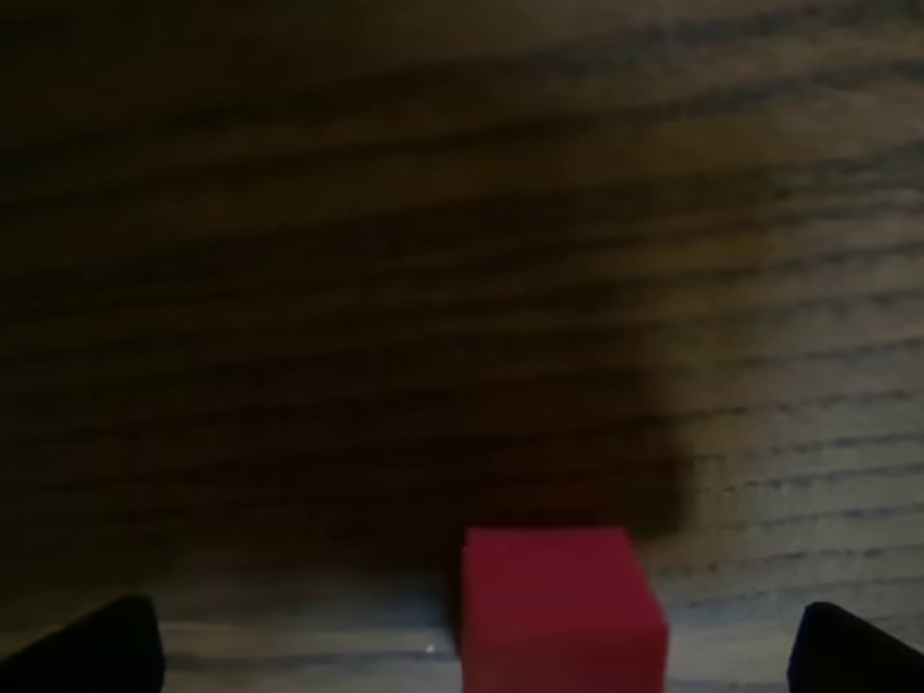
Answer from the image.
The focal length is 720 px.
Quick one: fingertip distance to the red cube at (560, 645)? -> 0.5 inches
